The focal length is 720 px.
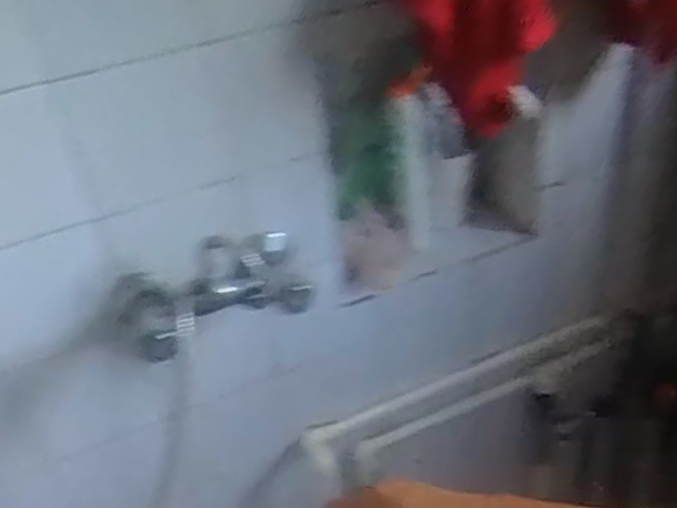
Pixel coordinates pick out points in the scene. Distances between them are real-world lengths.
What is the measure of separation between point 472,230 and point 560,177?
138 millimetres

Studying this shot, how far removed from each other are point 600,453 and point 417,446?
0.359 metres

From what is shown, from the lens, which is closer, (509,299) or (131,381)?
(131,381)

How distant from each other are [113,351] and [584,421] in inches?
31.41

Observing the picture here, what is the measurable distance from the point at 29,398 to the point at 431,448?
59.9 centimetres

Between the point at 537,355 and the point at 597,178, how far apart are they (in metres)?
0.302

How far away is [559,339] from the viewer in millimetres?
1151

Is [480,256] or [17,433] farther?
[480,256]

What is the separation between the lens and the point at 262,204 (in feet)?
2.765

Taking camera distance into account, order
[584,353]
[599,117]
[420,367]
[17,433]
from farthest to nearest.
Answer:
[584,353] → [420,367] → [599,117] → [17,433]

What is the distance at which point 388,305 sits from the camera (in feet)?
3.207

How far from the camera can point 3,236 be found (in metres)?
0.777

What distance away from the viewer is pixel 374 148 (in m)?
0.948

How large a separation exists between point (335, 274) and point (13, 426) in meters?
0.415

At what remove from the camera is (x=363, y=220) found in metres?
0.935

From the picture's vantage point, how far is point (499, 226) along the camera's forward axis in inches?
39.93

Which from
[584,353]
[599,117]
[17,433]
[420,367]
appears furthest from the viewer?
[584,353]

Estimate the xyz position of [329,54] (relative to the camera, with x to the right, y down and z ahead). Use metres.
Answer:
(-0.010, -0.219, 0.792)

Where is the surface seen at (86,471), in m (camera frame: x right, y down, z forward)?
(-0.316, 0.273, 0.907)

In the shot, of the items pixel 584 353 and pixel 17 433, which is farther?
pixel 584 353

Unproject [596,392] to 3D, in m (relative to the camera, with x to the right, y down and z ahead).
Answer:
(0.430, 0.230, 1.202)

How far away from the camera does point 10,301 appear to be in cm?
72.1

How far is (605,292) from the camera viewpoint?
116.8cm
